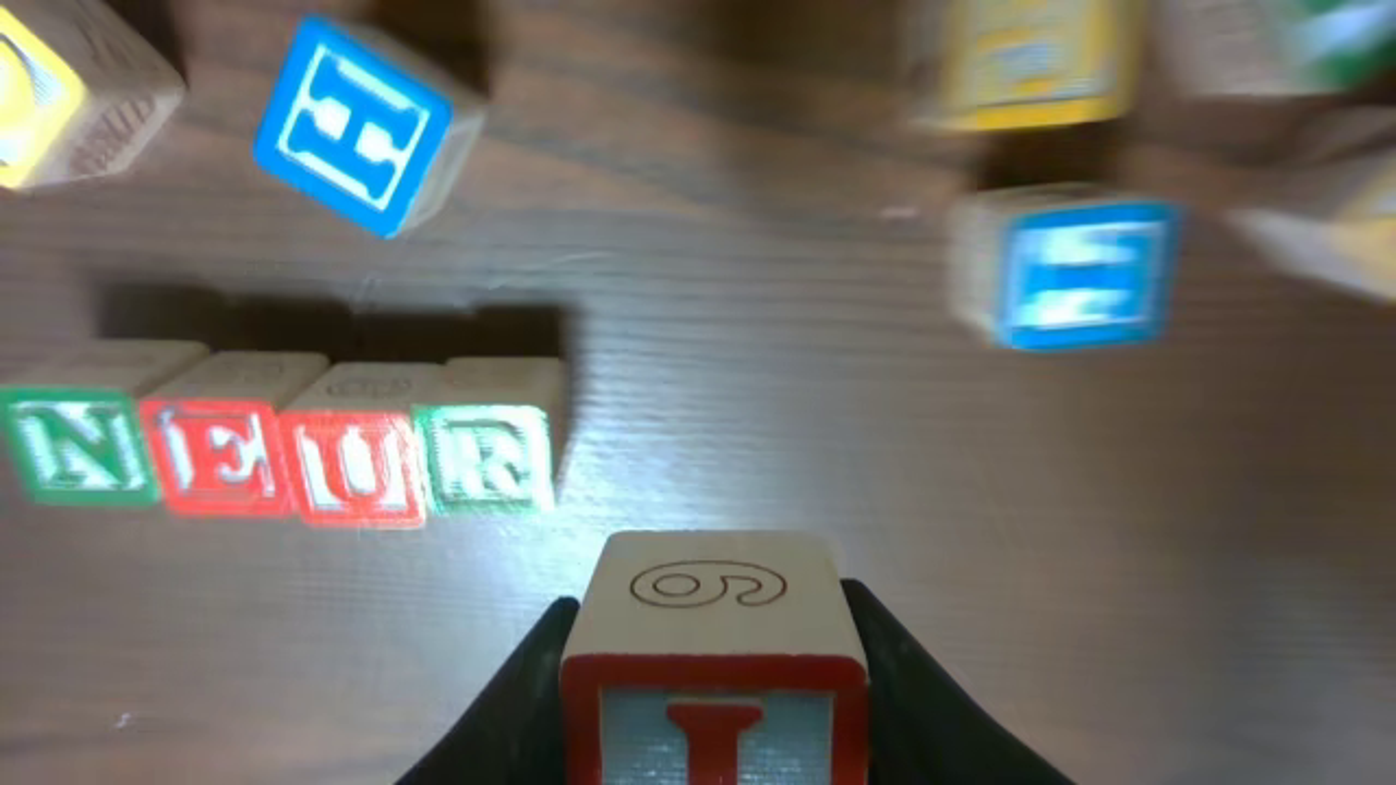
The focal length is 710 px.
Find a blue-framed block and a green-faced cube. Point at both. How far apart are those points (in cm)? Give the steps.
Blue-framed block: at (356, 123), depth ~ 13.4 cm
Green-faced cube: at (79, 454), depth ~ 16.0 cm
Difference across the image ~ 10.0 cm
Depth difference = 16.0 - 13.4 = 2.6 cm
Distance = sqrt(difference across the image**2 + depth difference**2) = sqrt(10.0**2 + 2.6**2) = 10.3 cm
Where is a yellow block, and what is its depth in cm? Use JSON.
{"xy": [1039, 53], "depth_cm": 13.2}
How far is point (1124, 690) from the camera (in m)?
0.24
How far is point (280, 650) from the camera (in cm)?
22.2
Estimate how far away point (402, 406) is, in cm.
16.0
